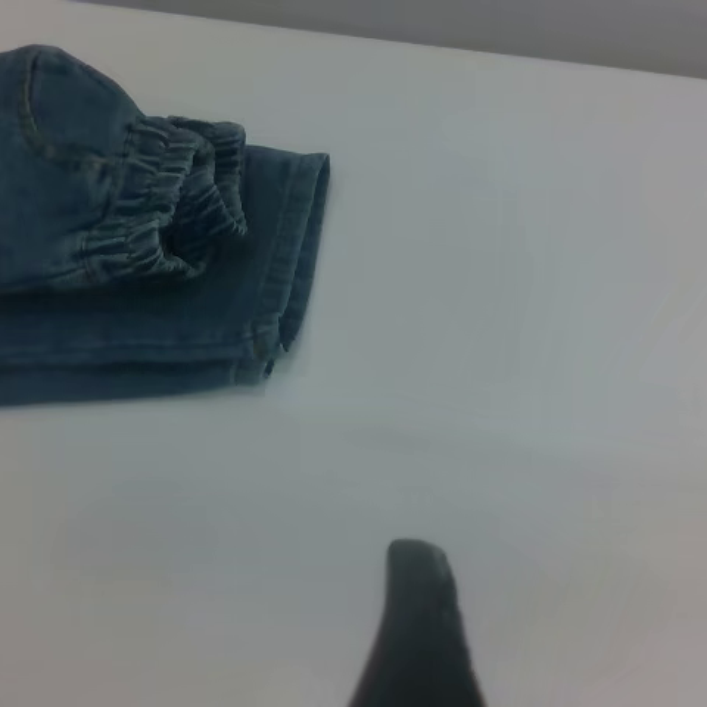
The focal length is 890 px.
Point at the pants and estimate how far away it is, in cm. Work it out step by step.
Position in the image: (8, 234)
Endpoints: (22, 404), (139, 110)
Span in pixels = √((139 - 22)² + (404 - 110)²) = 316 px
Real span ≈ 19.6 cm
Depth = focal length × real span / span in pixels = 890 × 19.6 / 316 = 55.2 cm
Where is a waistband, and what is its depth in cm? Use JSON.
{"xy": [153, 201], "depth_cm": 52.5}
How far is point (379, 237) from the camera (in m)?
0.615
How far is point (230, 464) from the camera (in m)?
0.513
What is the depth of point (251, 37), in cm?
75.6
